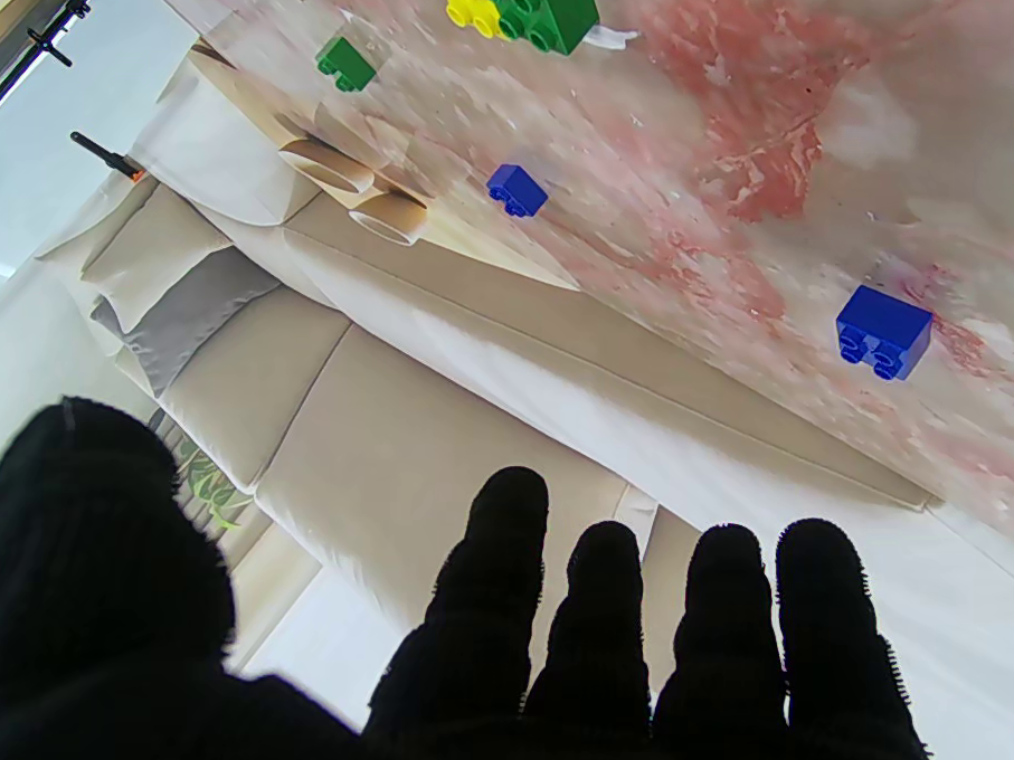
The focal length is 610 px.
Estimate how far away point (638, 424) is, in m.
0.513
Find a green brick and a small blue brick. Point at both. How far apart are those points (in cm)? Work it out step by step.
Green brick: at (567, 20), depth ≈ 20.7 cm
Small blue brick: at (884, 328), depth ≈ 24.9 cm
Gap across the image ≈ 16.4 cm
Depth gap = 24.9 − 20.7 = 4.2 cm
Distance = √(gap across the image² + depth gap²) = √(16.4² + 4.2²) = 16.9 cm
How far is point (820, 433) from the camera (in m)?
0.467
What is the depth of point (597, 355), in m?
0.543
